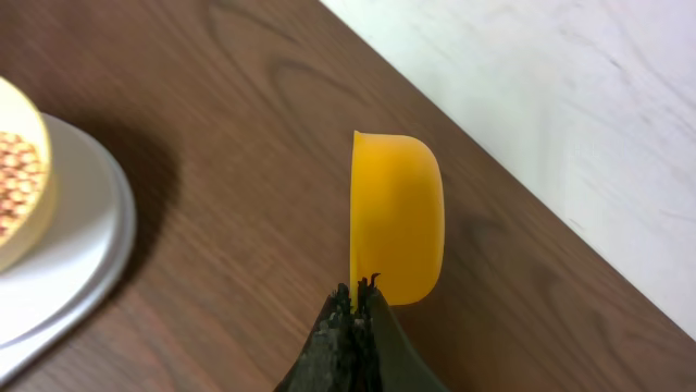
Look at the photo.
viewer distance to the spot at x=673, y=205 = 30.5 cm
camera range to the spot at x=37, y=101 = 24.9 cm
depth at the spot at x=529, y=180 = 37.7 cm
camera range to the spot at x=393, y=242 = 10.9 cm
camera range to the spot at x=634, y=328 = 37.2 cm
